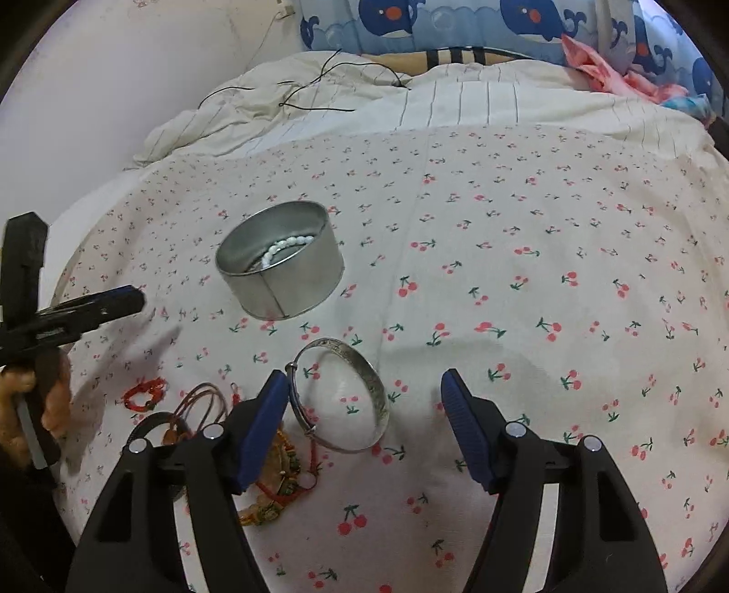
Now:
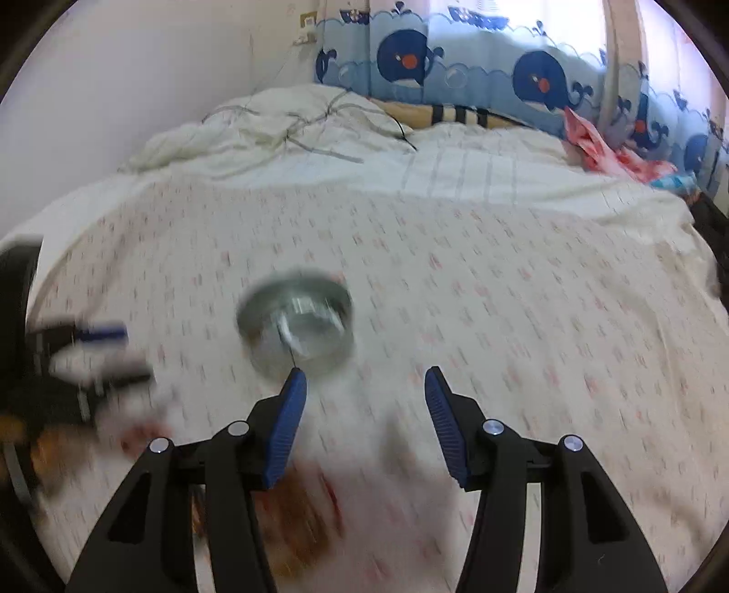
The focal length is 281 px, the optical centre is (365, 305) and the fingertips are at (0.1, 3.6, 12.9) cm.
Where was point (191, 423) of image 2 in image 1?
[185, 367]
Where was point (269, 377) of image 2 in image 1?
[253, 308]
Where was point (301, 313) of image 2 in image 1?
[289, 246]
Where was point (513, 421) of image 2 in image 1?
[528, 331]
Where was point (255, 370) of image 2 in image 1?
[243, 306]
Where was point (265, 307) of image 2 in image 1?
[251, 245]
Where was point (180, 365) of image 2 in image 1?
[179, 315]
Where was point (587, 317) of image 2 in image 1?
[608, 218]
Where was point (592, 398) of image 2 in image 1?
[622, 302]
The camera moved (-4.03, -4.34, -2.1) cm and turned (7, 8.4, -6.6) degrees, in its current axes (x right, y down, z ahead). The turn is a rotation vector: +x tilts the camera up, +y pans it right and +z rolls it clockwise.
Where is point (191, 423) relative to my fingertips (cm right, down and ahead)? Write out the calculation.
In image 1: (185, 367)
Lens distortion: significant, but it mostly cancels in the depth
Corrected for the turn = (185, 367) rotated by (-7, -8.4, 6.6) degrees = (103, 387)
Shift in x = 103 - 191 = -88 px
Pixels from centre = 103 - 365 = -262 px
Depth = (focal length * move right - pixels from centre * move ahead) / shift = (281 * (-4.03) - (-262) * (-2.1)) / (-88) = (-1132.43 - 550.2) / (-88) = -1682.63 / (-88) = 19.1 cm
Right of the camera ~ -14.9 cm
Down from the camera ~ 10.0 cm
From the fingertips = (right, down, depth) - fingertips = (-14.9, 10.0, 19.1) - (0.1, 3.6, 12.9) = (-15.0, 6.4, 6.2) cm
Would closing now pinch that exact spot? no
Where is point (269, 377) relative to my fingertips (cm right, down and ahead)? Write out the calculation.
In image 1: (253, 308)
Lens distortion: small
Corrected for the turn = (253, 308) rotated by (-7, -8.4, 6.6) degrees = (199, 328)
Shift in x = 199 - 269 = -70 px
Pixels from centre = 199 - 365 = -166 px
Depth = (focal length * move right - pixels from centre * move ahead) / shift = (281 * (-4.03) - (-166) * (-2.1)) / (-70) = (-1132.43 - 348.6) / (-70) = -1481.03 / (-70) = 21.2 cm
Right of the camera ~ -7.7 cm
Down from the camera ~ 5.7 cm
From the fingertips = (right, down, depth) - fingertips = (-7.7, 5.7, 21.2) - (0.1, 3.6, 12.9) = (-7.8, 2.1, 8.3) cm
Would closing now pinch that exact spot? no
